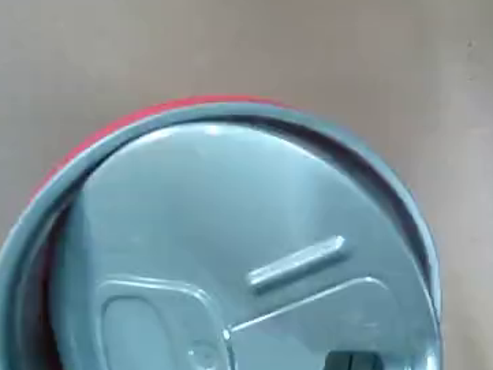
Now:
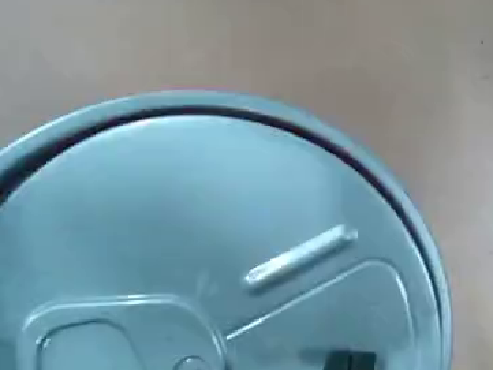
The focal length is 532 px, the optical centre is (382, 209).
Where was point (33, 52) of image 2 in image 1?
[57, 50]
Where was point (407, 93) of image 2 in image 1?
[399, 91]
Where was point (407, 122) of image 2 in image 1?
[399, 118]
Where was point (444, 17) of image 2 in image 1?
[434, 21]
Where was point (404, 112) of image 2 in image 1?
[397, 109]
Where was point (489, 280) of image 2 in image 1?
[471, 264]
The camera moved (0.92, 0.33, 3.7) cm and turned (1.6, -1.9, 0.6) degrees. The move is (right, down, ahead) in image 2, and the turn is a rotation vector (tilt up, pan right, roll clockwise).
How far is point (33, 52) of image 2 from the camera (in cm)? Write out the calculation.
Same point in image 1: (57, 50)
Lens distortion: small
Corrected for the turn = (57, 50) rotated by (-1.6, 1.9, -0.6) degrees = (82, 72)
Shift in x = 82 - 33 = 49 px
Pixels from centre = 82 - 382 = -300 px
Depth = (focal length · move right - pixels from centre · move ahead) / shift = (532 · 0.92 - (-300) · 3.7) / 49 = (489.44 - (-1110)) / 49 = 1599.44 / 49 = 32.6 cm
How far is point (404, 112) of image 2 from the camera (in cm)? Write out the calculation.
Same point in image 1: (397, 109)
Lens distortion: small
Corrected for the turn = (397, 109) rotated by (-1.6, 1.9, -0.6) degrees = (414, 124)
Shift in y = 124 - 112 = 12 px
Pixels from centre = 124 - 209 = -85 px
Depth = (focal length · move down - pixels from centre · move ahead) / shift = (532 · 0.33 - (-85) · 3.7) / 12 = (175.56 - (-314.5)) / 12 = 490.06 / 12 = 40.8 cm
